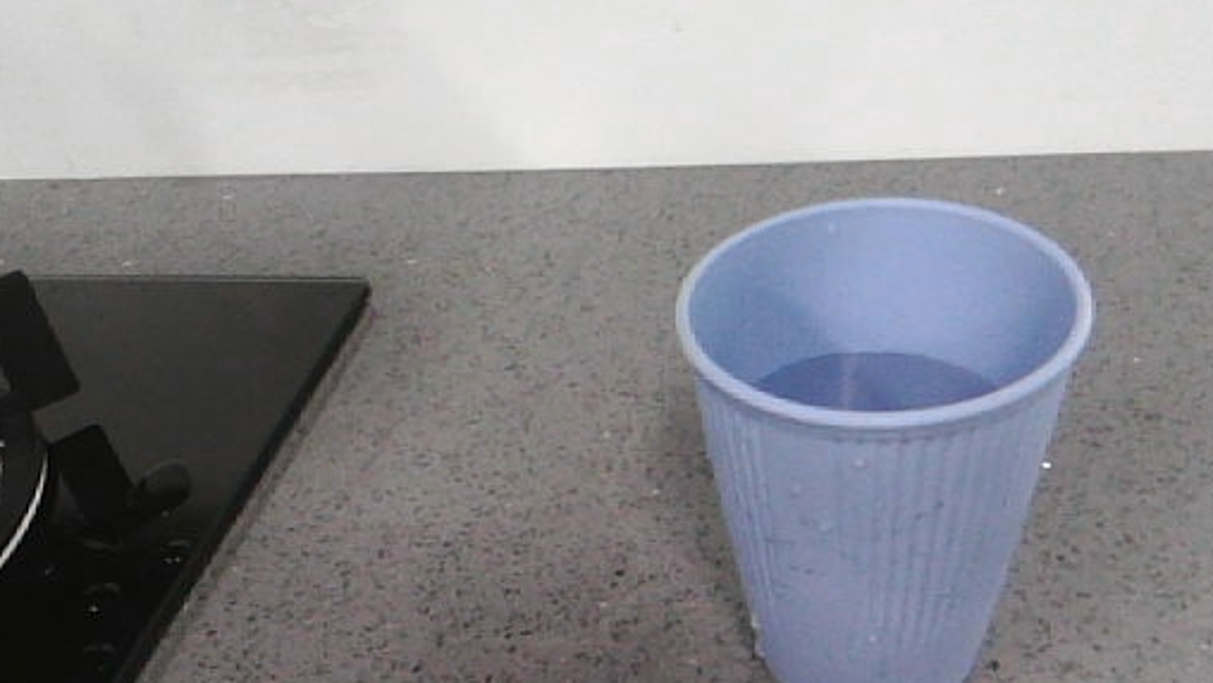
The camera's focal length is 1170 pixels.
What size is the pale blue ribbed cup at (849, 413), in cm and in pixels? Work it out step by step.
True span ≈ 11.5 cm
Opposite edges: (766, 660), (922, 201)
Span in the image = √((922 − 766)² + (660 − 201)²) = 485 px
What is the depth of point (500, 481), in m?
0.378
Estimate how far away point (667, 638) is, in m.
0.319
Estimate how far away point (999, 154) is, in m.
0.488
